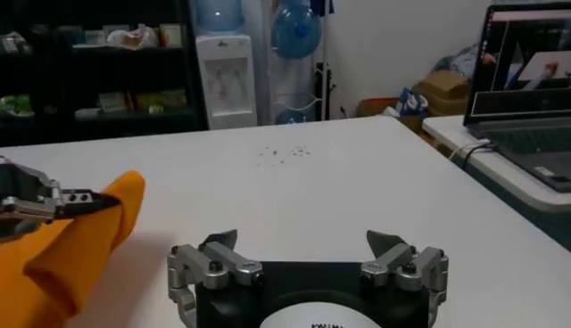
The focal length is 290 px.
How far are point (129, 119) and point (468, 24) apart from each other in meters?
2.447

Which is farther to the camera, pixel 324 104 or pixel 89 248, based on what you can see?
pixel 324 104

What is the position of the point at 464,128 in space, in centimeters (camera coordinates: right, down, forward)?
(41.0, -8.5, 67.7)

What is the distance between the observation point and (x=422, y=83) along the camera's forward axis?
2187mm

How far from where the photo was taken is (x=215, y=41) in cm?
155.2

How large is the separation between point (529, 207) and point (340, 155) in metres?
0.325

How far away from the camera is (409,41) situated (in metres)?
2.125

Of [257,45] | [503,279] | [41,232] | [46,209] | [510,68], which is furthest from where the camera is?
[257,45]

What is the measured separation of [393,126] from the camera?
0.723 metres

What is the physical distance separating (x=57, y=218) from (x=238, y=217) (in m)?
0.229

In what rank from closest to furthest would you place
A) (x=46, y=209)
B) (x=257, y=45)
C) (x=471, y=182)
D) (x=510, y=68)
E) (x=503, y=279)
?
(x=46, y=209), (x=503, y=279), (x=471, y=182), (x=510, y=68), (x=257, y=45)

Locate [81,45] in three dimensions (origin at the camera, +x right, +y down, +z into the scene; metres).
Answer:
(-1.137, -0.659, 1.587)

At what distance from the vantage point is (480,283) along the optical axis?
13.12 inches

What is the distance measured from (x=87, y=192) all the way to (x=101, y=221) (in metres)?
0.036

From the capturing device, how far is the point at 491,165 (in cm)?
53.1

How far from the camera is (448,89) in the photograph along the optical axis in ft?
6.383

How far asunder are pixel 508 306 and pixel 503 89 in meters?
0.518

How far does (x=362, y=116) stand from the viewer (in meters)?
2.201

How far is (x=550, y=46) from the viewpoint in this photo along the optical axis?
0.613 m

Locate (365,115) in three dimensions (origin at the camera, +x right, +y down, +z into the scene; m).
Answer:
(0.570, -0.371, 2.175)

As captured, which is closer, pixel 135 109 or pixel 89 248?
pixel 89 248

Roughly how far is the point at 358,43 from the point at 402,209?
189.5 centimetres

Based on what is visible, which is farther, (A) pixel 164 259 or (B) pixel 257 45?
(B) pixel 257 45
